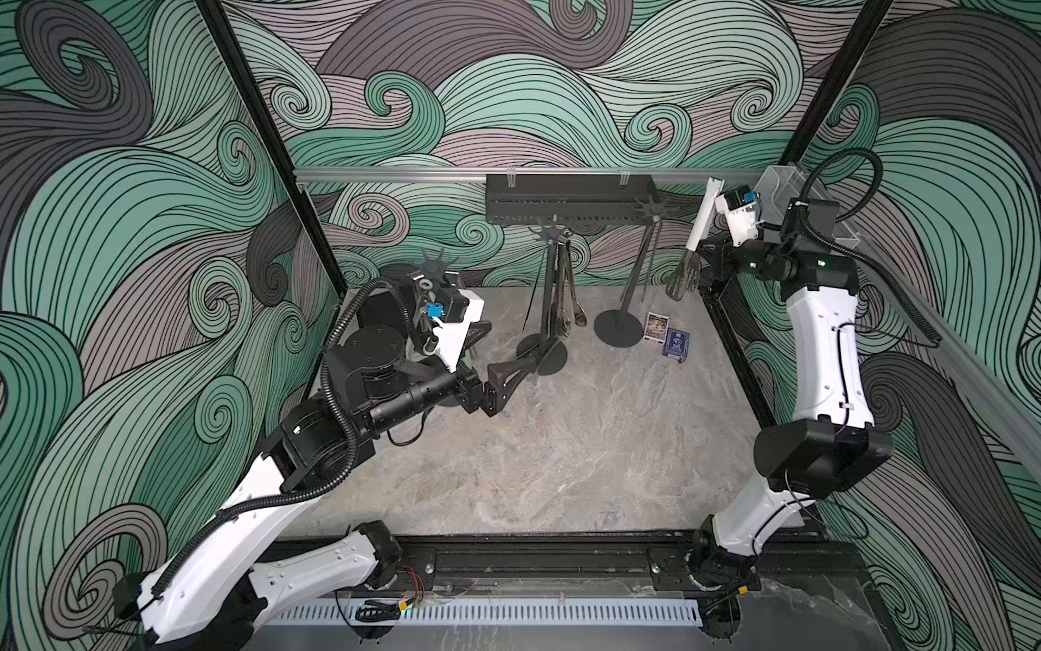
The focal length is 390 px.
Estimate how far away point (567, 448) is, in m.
0.908
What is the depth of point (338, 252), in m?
1.173
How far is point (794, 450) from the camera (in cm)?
45.8
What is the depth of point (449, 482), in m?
0.860
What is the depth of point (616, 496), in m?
0.840
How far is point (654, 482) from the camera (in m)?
0.861
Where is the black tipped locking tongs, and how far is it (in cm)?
(563, 249), 75.3 cm
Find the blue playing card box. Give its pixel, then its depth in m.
(676, 344), 1.077 m
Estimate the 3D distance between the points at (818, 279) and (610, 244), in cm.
68.6
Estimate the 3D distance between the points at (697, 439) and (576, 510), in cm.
33.7
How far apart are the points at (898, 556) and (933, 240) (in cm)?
54.8
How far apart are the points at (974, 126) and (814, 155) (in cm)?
31.8
